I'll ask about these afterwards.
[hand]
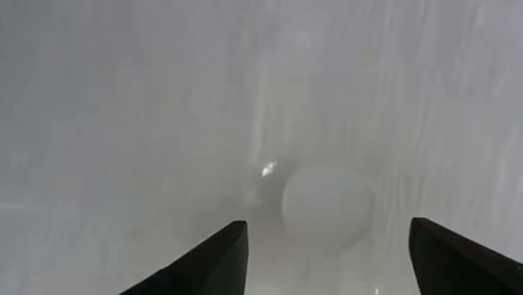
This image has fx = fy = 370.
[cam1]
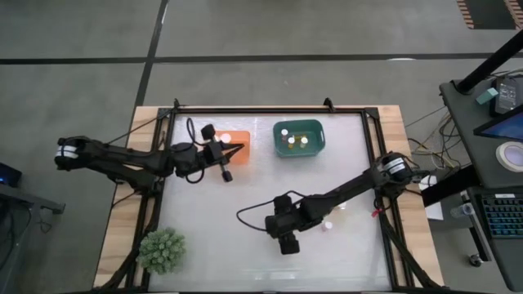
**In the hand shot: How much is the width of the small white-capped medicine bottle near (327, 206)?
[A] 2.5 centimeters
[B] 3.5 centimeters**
[B]

